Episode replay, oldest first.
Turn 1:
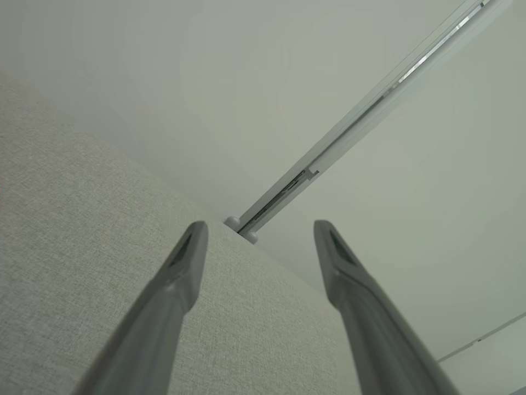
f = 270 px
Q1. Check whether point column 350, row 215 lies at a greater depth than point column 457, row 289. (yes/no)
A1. no

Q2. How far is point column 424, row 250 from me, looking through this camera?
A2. 84.6 centimeters

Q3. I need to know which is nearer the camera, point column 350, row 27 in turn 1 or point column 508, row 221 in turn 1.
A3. point column 350, row 27 in turn 1

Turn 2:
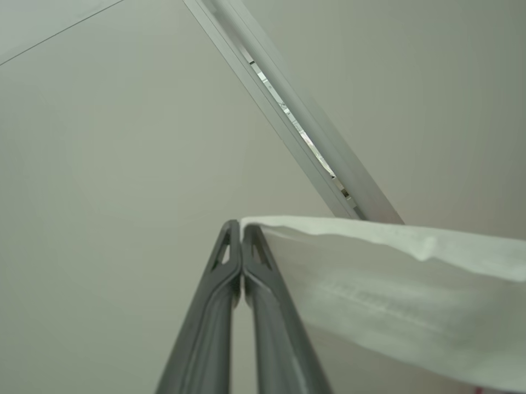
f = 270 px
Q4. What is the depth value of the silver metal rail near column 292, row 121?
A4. 40.0 centimeters

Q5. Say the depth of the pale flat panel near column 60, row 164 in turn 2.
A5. 34.1 centimeters

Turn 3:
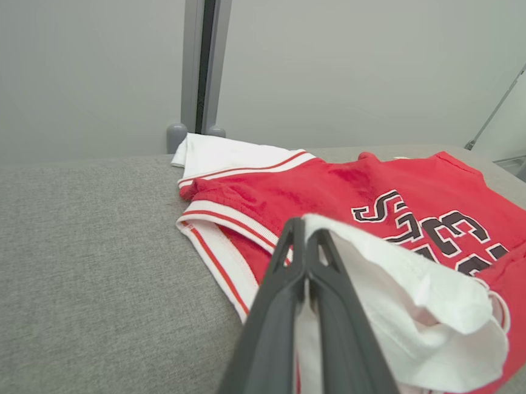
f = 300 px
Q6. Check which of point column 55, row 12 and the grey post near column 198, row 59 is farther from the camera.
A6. the grey post near column 198, row 59

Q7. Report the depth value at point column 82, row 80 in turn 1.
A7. 61.2 centimeters

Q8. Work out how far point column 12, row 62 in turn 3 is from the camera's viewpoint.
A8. 45.4 centimeters

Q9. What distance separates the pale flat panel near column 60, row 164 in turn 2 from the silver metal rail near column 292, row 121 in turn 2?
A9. 32.7 centimeters

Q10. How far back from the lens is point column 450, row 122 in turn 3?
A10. 94.7 centimeters

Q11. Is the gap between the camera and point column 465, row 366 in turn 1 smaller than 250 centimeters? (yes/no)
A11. yes

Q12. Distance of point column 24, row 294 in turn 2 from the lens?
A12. 30.3 centimeters

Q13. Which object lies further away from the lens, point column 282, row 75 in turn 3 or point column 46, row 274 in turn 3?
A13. point column 282, row 75 in turn 3

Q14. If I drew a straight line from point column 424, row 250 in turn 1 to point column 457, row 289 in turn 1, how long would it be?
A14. 25.4 centimeters

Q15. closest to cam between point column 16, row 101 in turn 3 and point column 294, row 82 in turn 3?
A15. point column 16, row 101 in turn 3

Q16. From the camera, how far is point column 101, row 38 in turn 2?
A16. 37.4 centimeters

